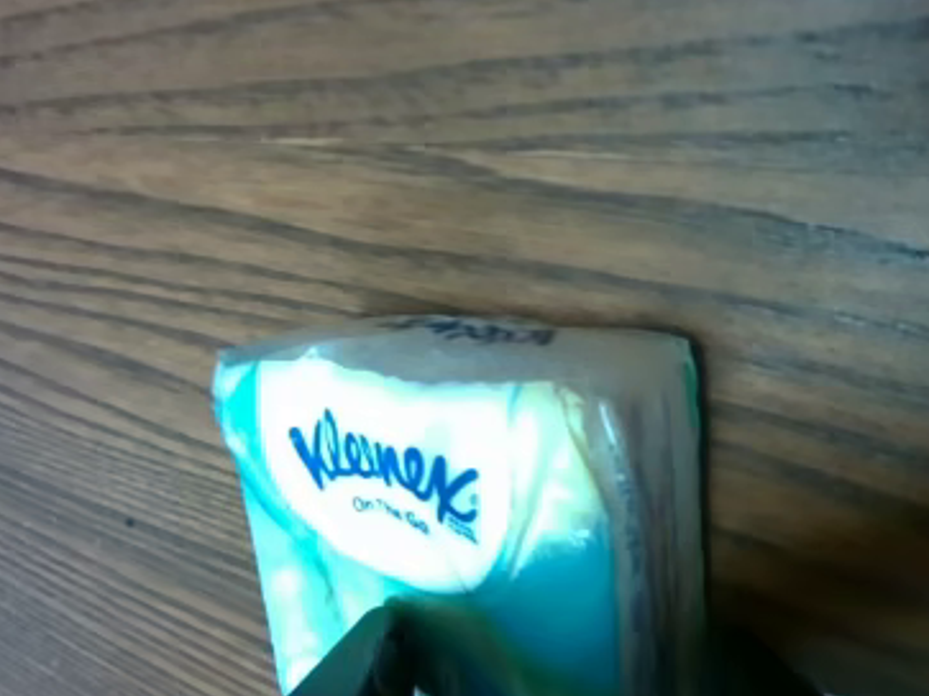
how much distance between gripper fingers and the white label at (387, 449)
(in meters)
0.033 m.

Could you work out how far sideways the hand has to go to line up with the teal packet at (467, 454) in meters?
0.011 m left.

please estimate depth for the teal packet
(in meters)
0.081 m.

